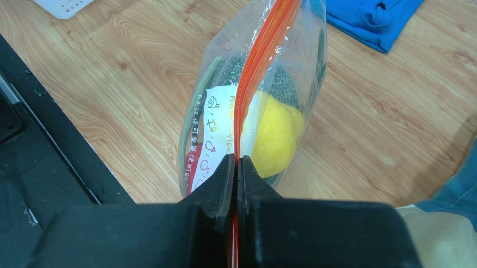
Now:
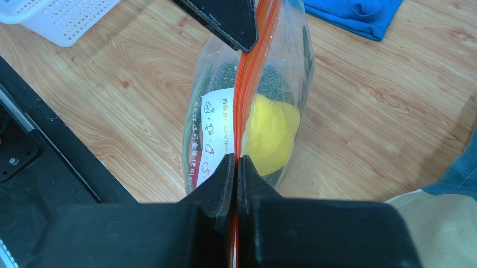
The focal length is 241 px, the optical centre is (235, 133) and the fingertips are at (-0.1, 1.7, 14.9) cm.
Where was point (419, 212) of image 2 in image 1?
[413, 227]
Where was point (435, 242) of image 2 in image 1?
[430, 260]
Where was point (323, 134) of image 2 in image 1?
[322, 140]
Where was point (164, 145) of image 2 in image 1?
[158, 134]
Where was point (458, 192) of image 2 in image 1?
[452, 211]
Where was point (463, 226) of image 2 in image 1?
[458, 246]
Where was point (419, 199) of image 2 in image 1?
[412, 214]
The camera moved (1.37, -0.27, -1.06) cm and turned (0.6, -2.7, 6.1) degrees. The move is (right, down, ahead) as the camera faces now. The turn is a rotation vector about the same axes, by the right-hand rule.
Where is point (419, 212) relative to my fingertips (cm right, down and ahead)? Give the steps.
In image 1: (413, 227)
Lens distortion: small
Corrected for the turn = (413, 227) rotated by (-0.6, 2.7, -6.1) degrees = (442, 213)
Parallax in x = 442 - 419 = 23 px
Pixels from centre = 442 - 235 = 207 px
Depth = (focal length * move right - pixels from centre * move ahead) / parallax = (241 * 1.37 - 207 * (-1.06)) / 23 = (330.17 - (-219.42)) / 23 = 549.59 / 23 = 23.9 cm
Right of the camera: about 18.5 cm
Down from the camera: about 8.0 cm
Offset = (right, down, depth) - fingertips = (18.5, 8.0, 23.9) - (-0.1, 1.7, 14.9) = (18.6, 6.3, 9.0) cm
Between the fingers? no
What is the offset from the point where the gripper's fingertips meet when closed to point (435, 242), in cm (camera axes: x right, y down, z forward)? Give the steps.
In image 1: (430, 260)
Lens distortion: small
Corrected for the turn = (430, 260) rotated by (-0.6, 2.7, -6.1) degrees = (464, 246)
Parallax in x = 464 - 435 = 29 px
Pixels from centre = 464 - 235 = 229 px
Depth = (focal length * move right - pixels from centre * move ahead) / parallax = (241 * 1.37 - 229 * (-1.06)) / 29 = (330.17 - (-242.74)) / 29 = 572.91 / 29 = 19.8 cm
Right of the camera: about 16.7 cm
Down from the camera: about 9.1 cm
Offset = (right, down, depth) - fingertips = (16.7, 9.1, 19.8) - (-0.1, 1.7, 14.9) = (16.8, 7.4, 4.9) cm
Between the fingers? no
